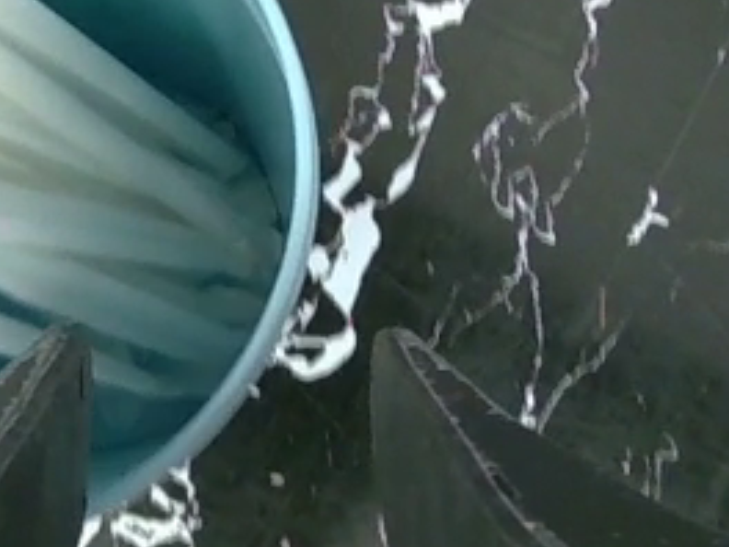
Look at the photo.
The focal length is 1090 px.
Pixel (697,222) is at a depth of thirty-one centimetres.
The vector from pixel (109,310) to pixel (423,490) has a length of thirteen centimetres.
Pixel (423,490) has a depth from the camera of eleven centimetres.
